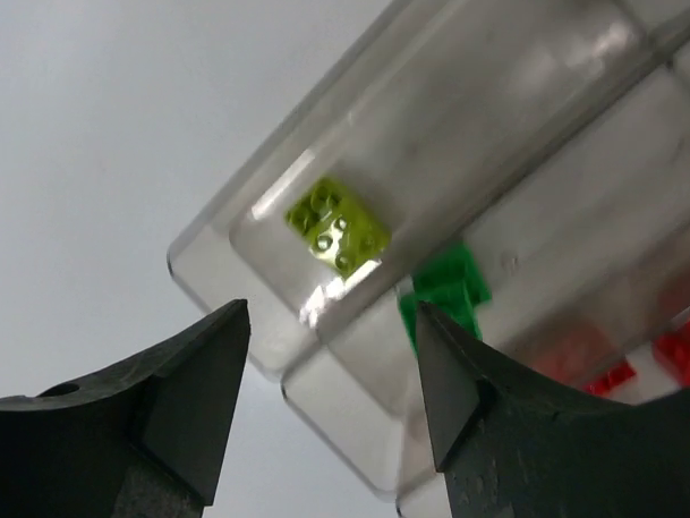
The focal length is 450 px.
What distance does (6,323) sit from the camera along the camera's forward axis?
0.316 metres

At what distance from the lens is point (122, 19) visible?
0.801 feet

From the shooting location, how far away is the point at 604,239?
217 mm

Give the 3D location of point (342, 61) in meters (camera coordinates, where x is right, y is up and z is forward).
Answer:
(-0.001, 0.100, 0.224)

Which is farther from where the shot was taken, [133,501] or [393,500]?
[393,500]

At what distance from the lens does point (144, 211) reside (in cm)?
27.0

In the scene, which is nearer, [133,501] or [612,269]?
[133,501]

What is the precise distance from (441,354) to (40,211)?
289 millimetres

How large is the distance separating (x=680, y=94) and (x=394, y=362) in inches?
7.49

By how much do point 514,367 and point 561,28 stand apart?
0.180m

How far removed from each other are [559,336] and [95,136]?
0.288 metres

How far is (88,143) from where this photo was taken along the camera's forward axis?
10.52 inches

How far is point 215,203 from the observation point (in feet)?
0.846

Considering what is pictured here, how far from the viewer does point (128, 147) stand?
26.2cm

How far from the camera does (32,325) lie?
31.1cm

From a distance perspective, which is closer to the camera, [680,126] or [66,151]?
[680,126]

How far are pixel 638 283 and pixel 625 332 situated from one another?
1.04 inches

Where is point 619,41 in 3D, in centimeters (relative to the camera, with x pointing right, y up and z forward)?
(12.3, 9.7, 19.5)

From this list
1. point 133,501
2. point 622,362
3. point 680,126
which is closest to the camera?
point 133,501

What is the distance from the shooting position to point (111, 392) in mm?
73

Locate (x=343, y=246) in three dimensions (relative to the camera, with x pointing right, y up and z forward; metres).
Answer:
(-0.001, 0.006, 0.231)

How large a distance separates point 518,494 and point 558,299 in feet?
0.608

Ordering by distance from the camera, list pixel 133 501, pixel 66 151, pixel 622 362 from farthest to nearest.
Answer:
pixel 66 151
pixel 622 362
pixel 133 501
